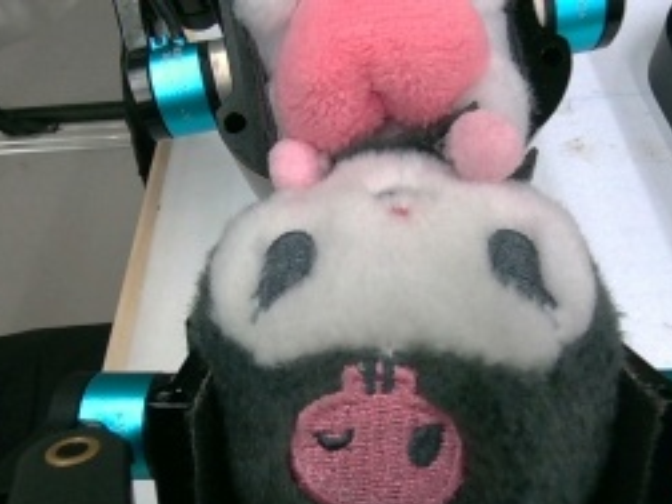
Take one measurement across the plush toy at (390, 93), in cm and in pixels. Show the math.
Actual size ≈ 3.2 cm
Edges: (270, 93), (526, 93)
Size in pixels = 526 − 270 = 256 px
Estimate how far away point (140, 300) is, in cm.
29.8
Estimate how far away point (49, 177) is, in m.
1.376
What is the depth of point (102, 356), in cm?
43.9
